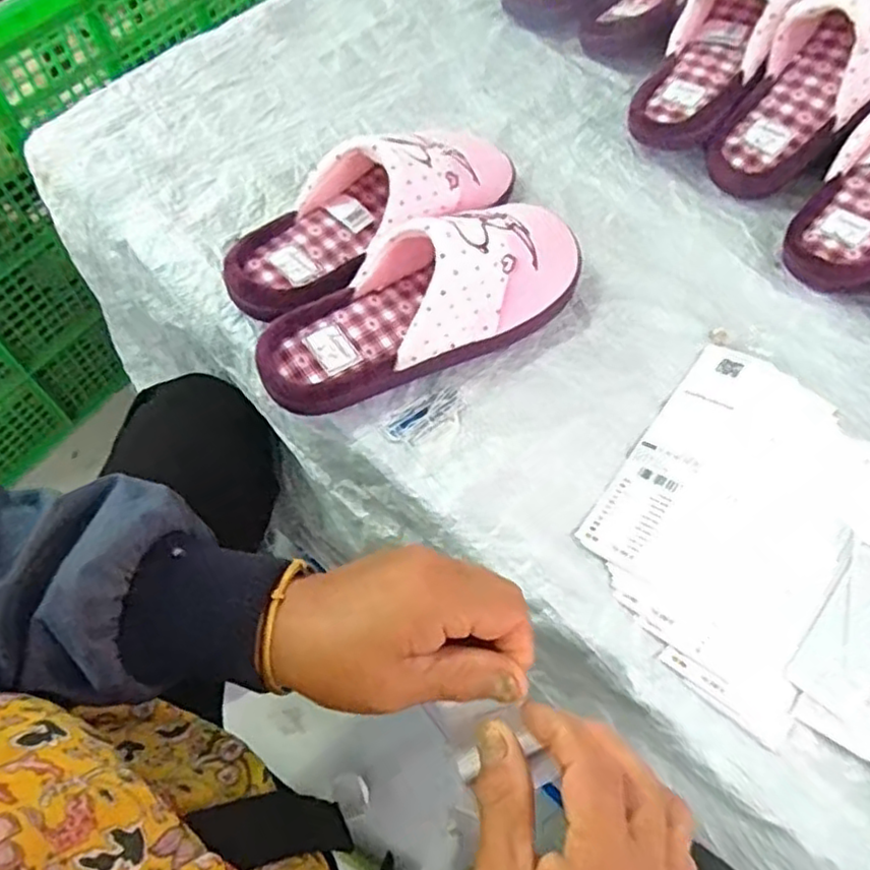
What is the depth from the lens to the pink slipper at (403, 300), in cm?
46.0
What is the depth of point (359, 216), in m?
0.464
